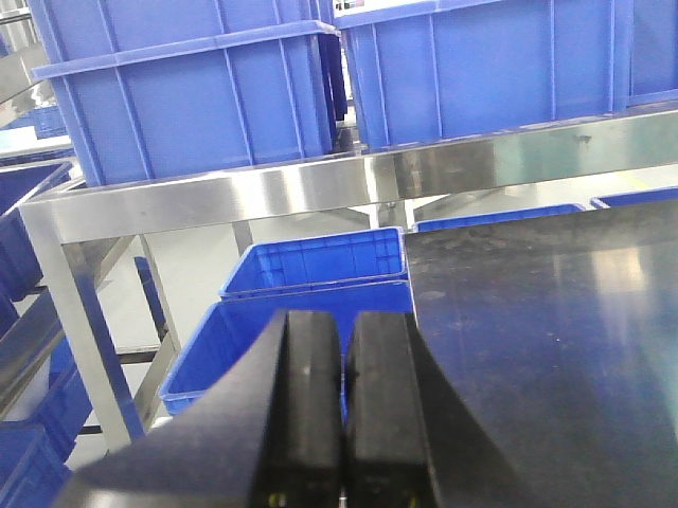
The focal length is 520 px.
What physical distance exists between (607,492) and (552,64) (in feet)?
1.62

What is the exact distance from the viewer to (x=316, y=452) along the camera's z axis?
8.0cm

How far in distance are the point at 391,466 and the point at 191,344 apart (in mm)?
925

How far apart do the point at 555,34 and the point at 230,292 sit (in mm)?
821

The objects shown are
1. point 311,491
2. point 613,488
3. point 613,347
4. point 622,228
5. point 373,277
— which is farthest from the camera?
point 373,277

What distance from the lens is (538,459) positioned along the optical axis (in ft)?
0.95

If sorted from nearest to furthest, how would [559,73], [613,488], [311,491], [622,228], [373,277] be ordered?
[311,491], [613,488], [622,228], [559,73], [373,277]

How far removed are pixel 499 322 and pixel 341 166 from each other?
0.27 meters

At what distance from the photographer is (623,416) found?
12.16 inches

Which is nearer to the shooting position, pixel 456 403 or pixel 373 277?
pixel 456 403

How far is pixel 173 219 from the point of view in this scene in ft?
2.13

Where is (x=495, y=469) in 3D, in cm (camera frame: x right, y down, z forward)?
(2.3, 3.2, 7.1)

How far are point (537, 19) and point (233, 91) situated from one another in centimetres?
36.2

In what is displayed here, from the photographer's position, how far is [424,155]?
59.8 centimetres

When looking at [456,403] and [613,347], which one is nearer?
[456,403]

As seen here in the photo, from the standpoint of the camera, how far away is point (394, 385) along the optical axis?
0.09 m

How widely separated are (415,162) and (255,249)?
84.3 centimetres

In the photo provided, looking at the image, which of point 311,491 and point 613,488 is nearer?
point 311,491

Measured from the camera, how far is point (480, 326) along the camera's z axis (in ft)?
1.37

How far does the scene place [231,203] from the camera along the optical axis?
0.64m

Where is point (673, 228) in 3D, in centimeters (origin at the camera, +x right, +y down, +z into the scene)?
(34.9, -0.2, 53.1)

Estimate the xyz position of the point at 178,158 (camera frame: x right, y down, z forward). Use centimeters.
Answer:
(-19.0, -9.3, 67.1)

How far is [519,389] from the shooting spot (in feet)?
1.13
